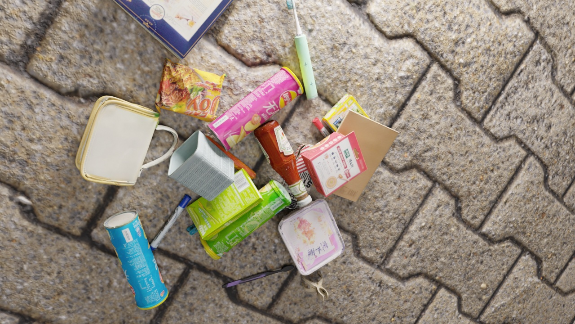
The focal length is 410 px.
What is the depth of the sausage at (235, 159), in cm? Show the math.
Edge pixels: (205, 135), (256, 176)
Physical size across the line of sight ~ 14.5 cm
Size in pixels = sqrt((256 - 205)**2 + (176 - 135)**2) = 65 px
Depth = focal length * physical size / size in pixels = 410 * 14.5 / 65 = 91.5 cm
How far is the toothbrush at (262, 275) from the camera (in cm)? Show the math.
Edge pixels: (221, 286), (294, 266)
Physical size across the line of sight ~ 19.1 cm
Size in pixels = sqrt((294 - 221)**2 + (286 - 266)**2) = 76 px
Depth = focal length * physical size / size in pixels = 410 * 19.1 / 76 = 103.0 cm
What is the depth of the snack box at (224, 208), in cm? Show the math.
Edge pixels: (194, 225), (253, 183)
Physical size across the line of sight ~ 15.9 cm
Size in pixels = sqrt((253 - 194)**2 + (225 - 183)**2) = 72 px
Depth = focal length * physical size / size in pixels = 410 * 15.9 / 72 = 90.5 cm
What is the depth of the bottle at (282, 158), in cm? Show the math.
Edge pixels: (263, 123), (306, 205)
Physical size across the line of sight ~ 20.7 cm
Size in pixels = sqrt((306 - 263)**2 + (205 - 123)**2) = 93 px
Depth = focal length * physical size / size in pixels = 410 * 20.7 / 93 = 91.3 cm
